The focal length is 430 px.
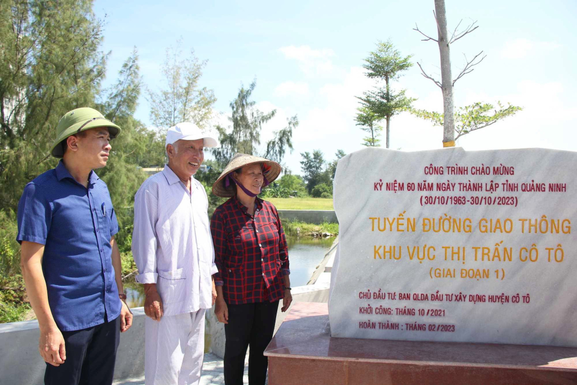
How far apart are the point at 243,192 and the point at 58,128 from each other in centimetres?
104

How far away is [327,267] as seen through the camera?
6.38m

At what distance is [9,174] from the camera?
7875 millimetres

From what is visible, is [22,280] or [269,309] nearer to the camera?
[269,309]

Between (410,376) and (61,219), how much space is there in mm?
1743

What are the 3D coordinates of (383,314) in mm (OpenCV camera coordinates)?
(530, 678, 2408)

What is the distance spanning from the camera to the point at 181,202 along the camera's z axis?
2.24 meters

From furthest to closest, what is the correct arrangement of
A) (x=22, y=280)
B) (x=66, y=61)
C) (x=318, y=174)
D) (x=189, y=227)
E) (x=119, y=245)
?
(x=318, y=174) → (x=119, y=245) → (x=66, y=61) → (x=22, y=280) → (x=189, y=227)

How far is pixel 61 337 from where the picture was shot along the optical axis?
5.65ft

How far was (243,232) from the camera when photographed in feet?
8.12

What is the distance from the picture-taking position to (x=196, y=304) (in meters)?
2.18

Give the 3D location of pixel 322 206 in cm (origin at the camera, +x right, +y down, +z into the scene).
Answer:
(227, 94, 2923)

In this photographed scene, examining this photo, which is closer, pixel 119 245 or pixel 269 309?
pixel 269 309

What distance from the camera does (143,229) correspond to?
2.11 meters

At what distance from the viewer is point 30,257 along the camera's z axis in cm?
170

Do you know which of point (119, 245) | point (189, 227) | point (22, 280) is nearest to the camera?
point (189, 227)

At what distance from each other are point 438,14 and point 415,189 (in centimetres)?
296

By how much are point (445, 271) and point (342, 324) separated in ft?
2.09

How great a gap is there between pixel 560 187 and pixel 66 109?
8.84 metres

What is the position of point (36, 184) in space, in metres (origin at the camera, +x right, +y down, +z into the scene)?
(-1.04, -0.03, 1.78)

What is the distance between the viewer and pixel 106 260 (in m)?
1.98

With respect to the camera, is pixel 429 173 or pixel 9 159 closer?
pixel 429 173

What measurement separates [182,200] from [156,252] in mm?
295
